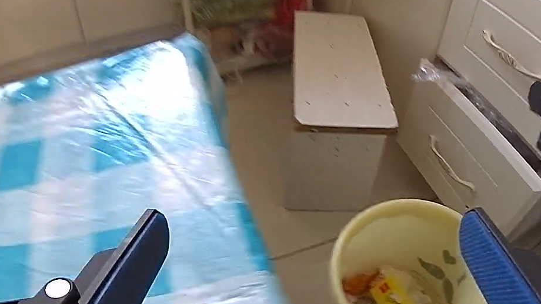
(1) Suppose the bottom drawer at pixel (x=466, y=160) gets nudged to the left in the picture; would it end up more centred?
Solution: yes
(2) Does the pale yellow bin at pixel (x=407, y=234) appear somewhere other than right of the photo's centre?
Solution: no
